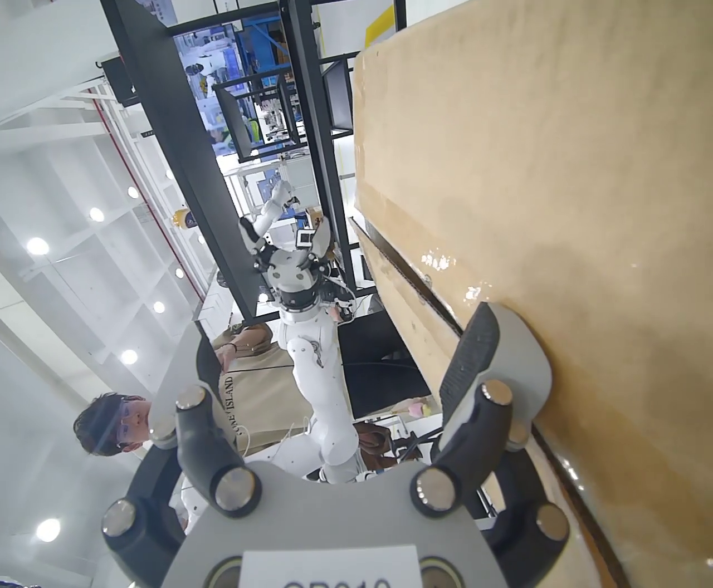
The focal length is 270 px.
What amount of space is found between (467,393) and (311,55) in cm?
68.5

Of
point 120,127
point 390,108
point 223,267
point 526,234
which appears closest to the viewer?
point 526,234

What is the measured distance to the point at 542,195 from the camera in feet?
0.226

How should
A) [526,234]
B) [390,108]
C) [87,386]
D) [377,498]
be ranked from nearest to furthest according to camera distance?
[377,498] → [526,234] → [390,108] → [87,386]

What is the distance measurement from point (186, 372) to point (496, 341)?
0.099m

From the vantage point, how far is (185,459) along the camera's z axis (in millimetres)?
64

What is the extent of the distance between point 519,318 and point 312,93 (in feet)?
2.160

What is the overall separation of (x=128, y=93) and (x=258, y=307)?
3.662m

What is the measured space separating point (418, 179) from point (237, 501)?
13.7 cm

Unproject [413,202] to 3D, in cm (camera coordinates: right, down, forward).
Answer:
(3.4, -4.8, 14.1)

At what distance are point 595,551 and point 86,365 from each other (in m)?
4.064

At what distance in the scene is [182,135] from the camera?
2.045 ft

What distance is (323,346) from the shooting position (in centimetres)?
50.8

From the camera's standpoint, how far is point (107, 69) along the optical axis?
2587mm

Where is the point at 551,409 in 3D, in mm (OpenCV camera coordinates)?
(64, 36, 81)

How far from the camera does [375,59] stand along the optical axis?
0.147 m

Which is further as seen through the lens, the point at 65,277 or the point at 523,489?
the point at 65,277

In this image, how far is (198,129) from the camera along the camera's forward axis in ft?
2.429

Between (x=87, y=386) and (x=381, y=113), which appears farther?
(x=87, y=386)

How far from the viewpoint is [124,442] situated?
724 mm

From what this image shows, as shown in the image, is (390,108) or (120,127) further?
(120,127)

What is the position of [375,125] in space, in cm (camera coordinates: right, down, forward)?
(1.7, -10.9, 17.0)

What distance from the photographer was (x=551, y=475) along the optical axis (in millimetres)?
83
